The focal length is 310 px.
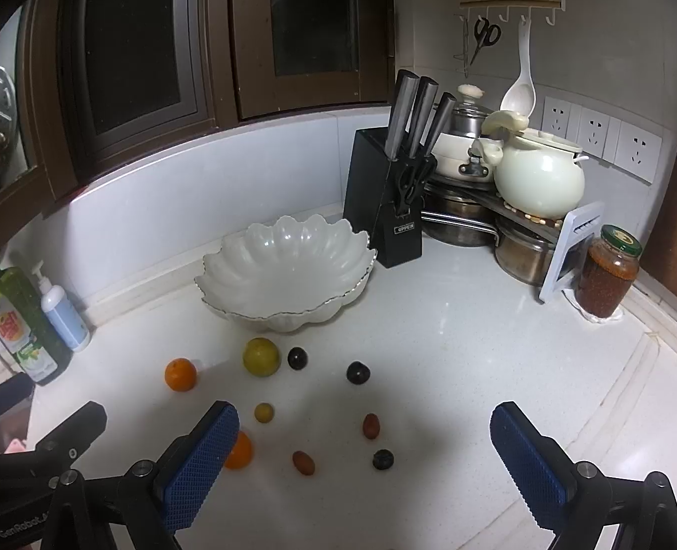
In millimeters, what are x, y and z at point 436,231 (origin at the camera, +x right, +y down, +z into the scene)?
(199, -93, 608)

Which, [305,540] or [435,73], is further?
[435,73]

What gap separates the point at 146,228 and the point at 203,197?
12.0 cm

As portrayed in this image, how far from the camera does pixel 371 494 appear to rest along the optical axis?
0.24m

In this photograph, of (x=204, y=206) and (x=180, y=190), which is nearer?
(x=180, y=190)

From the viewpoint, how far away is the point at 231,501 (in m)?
0.24

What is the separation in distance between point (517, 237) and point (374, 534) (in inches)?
18.57

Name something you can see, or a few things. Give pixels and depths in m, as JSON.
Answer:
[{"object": "cream kettle", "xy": [539, 178], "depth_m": 0.361}, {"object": "knife block", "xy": [386, 202], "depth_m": 0.485}, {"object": "jar", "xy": [607, 276], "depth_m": 0.346}, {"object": "yellow-green fruit", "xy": [262, 357], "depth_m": 0.356}, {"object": "empty white scalloped bowl", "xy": [286, 266], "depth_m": 0.555}]

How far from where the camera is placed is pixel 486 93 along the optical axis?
1.696 feet

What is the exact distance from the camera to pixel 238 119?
526mm

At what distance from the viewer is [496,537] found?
17.9cm

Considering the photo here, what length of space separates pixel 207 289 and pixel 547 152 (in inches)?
21.37

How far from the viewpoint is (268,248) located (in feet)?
1.87

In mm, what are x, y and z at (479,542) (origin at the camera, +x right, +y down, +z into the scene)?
(125, 243, 179)

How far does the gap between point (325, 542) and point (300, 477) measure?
0.245ft

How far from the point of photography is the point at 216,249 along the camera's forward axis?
22.31 inches

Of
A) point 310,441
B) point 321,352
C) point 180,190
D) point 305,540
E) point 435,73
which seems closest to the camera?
point 305,540

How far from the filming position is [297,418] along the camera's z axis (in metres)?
0.32
